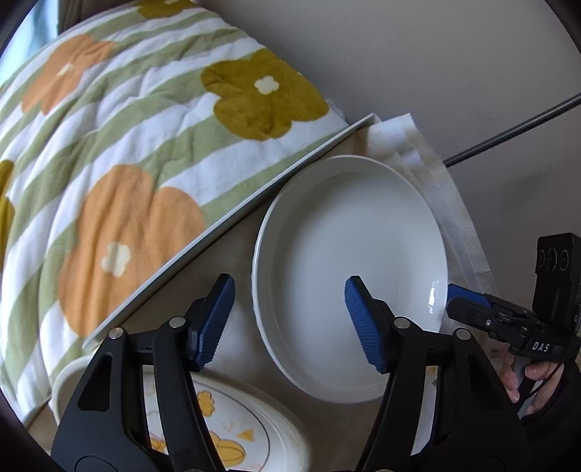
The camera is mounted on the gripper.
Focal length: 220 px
How far off is the plain white round ceramic plate at 356,254 from whoever took this picture?
1. 17.1 cm 2. 33.4 cm
1
How far off is the green-striped floral quilt at 127,145 from whoever took this picture?
1. 98.4 cm 2. 52.9 cm 3. 182.9 cm 4. 28.5 cm
4
How far off is the point at 408,142 from whoever took this picture?
1. 38.8 cm 2. 24.6 cm 3. 15.6 cm 4. 9.9 cm
3
How far off is the point at 110,233 from whoever took this picture?
1. 36.3 cm 2. 24.5 cm 3. 53.9 cm
2
